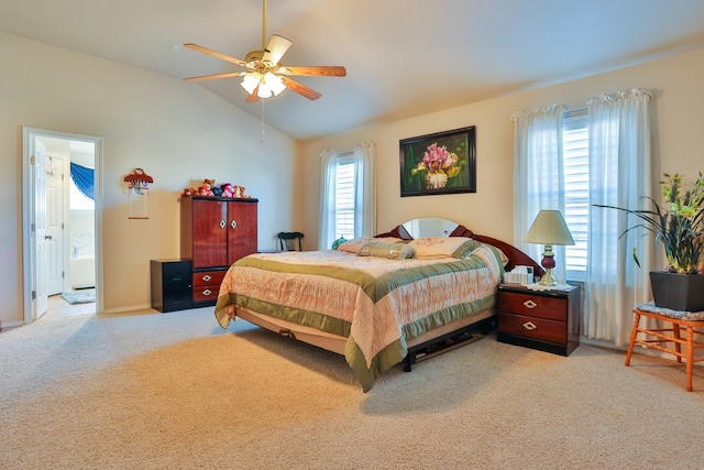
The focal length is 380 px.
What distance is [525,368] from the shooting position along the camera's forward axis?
9.55 feet

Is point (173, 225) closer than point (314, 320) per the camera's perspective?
No

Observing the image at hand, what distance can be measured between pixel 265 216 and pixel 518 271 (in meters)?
4.01

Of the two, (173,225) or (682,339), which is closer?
(682,339)

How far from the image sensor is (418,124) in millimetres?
4891

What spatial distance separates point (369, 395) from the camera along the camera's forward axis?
243 centimetres

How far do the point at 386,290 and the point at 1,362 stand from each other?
310 centimetres

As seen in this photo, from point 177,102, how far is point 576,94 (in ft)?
15.9

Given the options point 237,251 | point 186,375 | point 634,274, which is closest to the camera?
point 186,375

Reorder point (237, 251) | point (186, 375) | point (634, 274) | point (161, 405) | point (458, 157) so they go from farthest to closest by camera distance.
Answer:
point (237, 251)
point (458, 157)
point (634, 274)
point (186, 375)
point (161, 405)

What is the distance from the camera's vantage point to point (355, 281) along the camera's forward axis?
103 inches

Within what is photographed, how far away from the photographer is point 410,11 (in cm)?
324

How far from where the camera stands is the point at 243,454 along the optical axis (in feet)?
5.91

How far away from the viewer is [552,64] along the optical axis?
3475 mm

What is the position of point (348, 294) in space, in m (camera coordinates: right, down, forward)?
(-0.03, 0.41, 2.63)

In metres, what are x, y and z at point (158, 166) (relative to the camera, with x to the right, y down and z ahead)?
(-2.60, -0.92, 5.09)

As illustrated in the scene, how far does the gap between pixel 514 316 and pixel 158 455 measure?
2.96m

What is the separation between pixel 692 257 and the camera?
111 inches

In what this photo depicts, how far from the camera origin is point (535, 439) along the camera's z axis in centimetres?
192

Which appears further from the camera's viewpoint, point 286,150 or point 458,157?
point 286,150

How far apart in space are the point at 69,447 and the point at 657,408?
3226mm

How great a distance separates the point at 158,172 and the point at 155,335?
2361mm

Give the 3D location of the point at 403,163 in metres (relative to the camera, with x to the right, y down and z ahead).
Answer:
(0.68, -0.95, 5.03)
